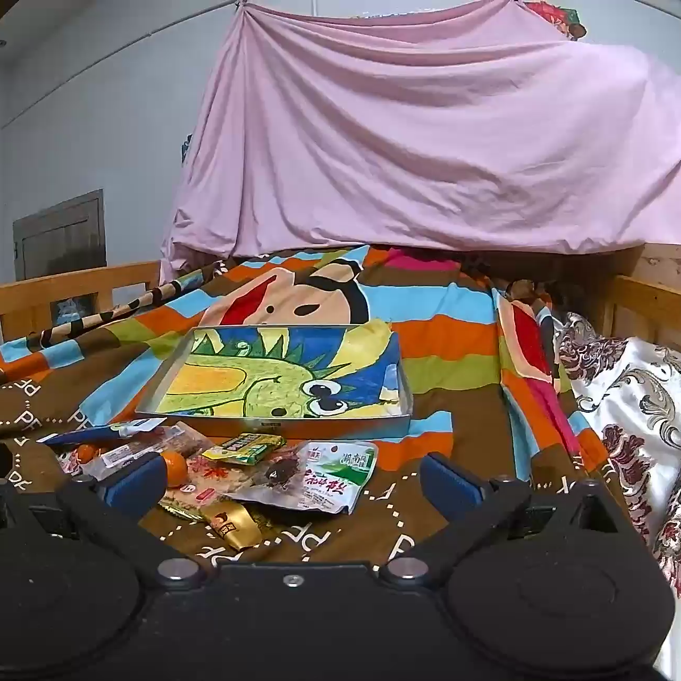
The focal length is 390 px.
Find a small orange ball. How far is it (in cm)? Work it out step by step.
Location: (177, 467)
Edges: (172, 450), (179, 486)
Size in the image = √((179 - 172)² + (486 - 450)²) = 37 px
Real size ≈ 3.3 cm
Distance = focal length · real size / size in the image = 390 · 3.3 / 37 = 34.8 cm
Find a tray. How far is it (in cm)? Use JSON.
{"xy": [310, 426], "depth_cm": 45.9}
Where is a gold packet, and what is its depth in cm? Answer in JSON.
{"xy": [229, 518], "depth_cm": 28.7}
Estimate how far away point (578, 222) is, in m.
0.558
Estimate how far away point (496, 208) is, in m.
0.653
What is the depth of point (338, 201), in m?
0.901
